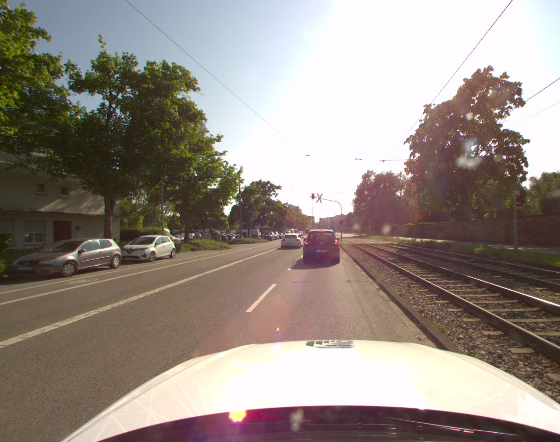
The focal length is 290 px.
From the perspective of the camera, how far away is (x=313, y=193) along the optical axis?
36822 mm

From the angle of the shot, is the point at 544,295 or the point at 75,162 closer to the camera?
the point at 544,295

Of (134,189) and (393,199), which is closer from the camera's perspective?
(134,189)

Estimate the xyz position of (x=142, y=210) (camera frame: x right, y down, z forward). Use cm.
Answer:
(-1534, -112, 3645)

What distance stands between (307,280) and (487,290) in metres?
4.96

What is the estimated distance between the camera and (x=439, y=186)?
2535cm

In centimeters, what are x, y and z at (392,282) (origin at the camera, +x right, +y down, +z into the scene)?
(331, 177, 794)

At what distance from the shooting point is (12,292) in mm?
9832

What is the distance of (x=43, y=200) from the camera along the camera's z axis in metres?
24.1

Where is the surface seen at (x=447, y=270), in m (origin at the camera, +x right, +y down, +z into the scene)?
(6.02, 1.75, 9.48)

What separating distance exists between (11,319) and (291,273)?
6.91 metres

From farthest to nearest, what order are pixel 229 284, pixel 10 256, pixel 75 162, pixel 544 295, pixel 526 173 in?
pixel 526 173 > pixel 75 162 > pixel 10 256 > pixel 229 284 > pixel 544 295

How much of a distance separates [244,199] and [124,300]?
41436 mm

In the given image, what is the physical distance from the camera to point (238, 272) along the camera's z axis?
11053mm

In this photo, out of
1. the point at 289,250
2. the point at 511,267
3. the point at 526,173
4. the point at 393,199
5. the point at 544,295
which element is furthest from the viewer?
the point at 393,199

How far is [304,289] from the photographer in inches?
295

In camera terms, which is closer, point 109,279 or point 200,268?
point 109,279

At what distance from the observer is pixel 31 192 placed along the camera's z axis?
2342 cm

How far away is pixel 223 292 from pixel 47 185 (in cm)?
2320

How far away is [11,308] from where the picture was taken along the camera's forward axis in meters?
7.07

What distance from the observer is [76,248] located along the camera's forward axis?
530 inches

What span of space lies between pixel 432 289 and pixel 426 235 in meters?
35.5

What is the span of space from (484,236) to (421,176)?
28.3 feet
